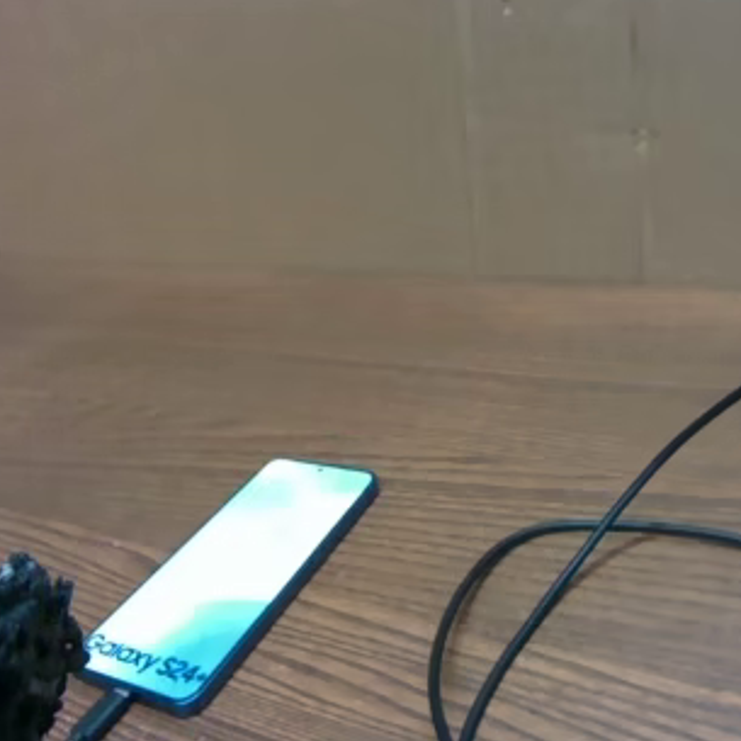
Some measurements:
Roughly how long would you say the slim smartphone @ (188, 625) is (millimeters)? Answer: roughly 153 mm
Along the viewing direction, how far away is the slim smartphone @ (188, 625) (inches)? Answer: roughly 14 in
